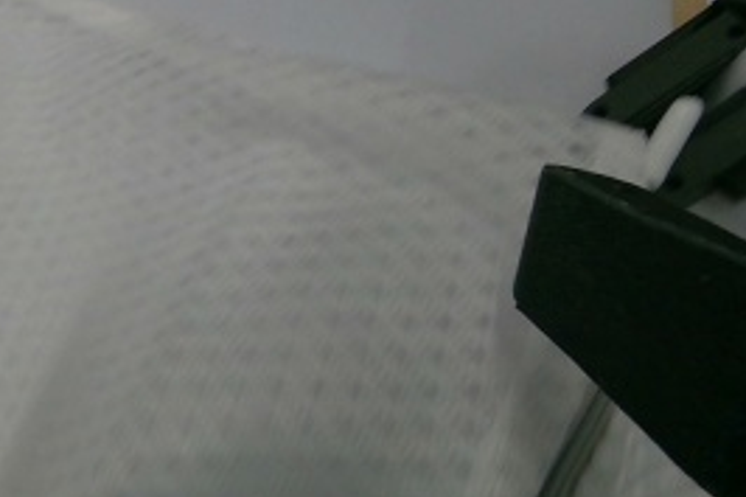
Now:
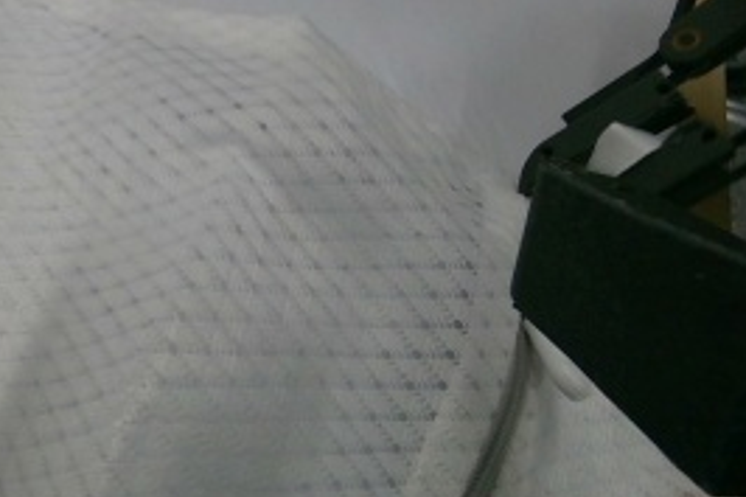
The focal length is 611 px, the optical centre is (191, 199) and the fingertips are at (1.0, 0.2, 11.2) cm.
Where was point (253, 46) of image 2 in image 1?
[267, 60]
